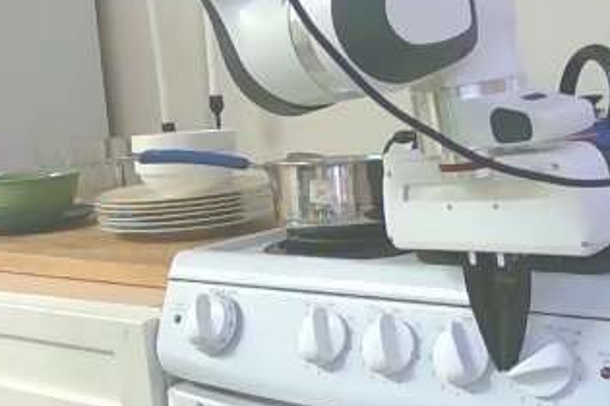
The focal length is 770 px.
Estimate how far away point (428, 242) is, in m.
0.606
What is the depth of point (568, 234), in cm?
51.0
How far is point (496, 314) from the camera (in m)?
0.581
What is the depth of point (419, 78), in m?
0.482
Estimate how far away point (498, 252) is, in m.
0.567
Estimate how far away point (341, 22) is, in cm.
44.9
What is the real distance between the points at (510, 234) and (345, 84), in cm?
16.1
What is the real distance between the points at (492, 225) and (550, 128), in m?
0.094
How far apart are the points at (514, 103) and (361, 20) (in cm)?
13.1
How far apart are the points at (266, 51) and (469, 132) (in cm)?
14.7
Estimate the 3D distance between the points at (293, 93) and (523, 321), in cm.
24.3
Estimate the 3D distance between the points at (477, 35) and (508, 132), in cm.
6.6
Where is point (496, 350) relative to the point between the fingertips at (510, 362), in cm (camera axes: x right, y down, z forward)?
-1.1, -1.1, -0.7
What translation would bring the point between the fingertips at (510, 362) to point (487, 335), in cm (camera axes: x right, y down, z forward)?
-1.8, -2.2, -0.4
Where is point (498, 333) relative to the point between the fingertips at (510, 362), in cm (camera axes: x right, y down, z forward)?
-1.0, -2.5, -1.3
